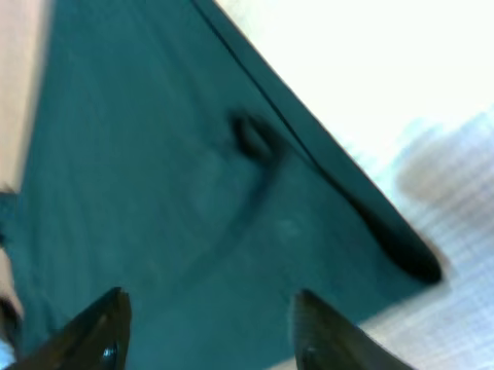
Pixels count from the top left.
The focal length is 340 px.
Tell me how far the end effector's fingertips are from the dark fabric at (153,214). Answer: 16.1 centimeters
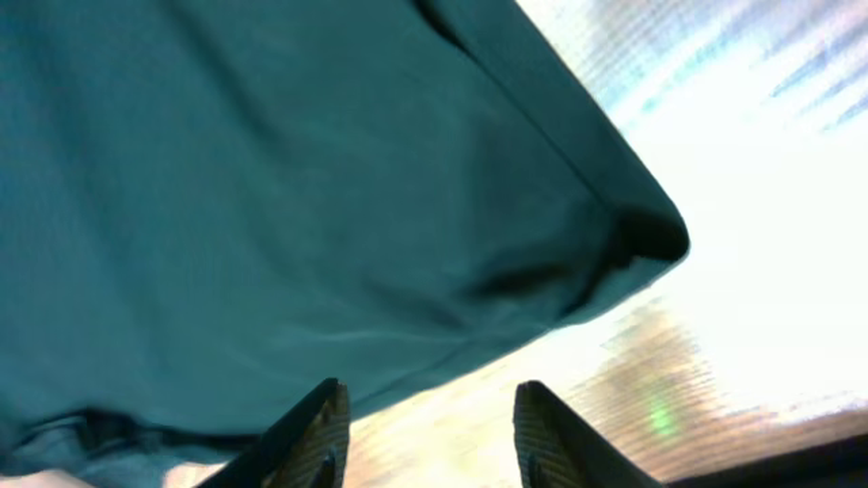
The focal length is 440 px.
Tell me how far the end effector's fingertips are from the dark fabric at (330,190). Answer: 10.8 centimeters
